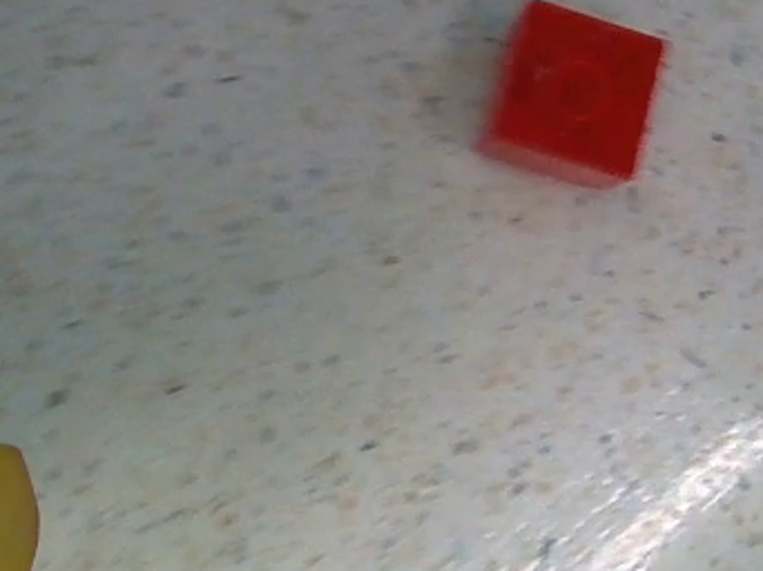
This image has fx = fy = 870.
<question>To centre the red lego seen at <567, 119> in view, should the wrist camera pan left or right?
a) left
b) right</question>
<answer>b) right</answer>
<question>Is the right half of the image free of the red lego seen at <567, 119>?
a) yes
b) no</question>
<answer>b) no</answer>
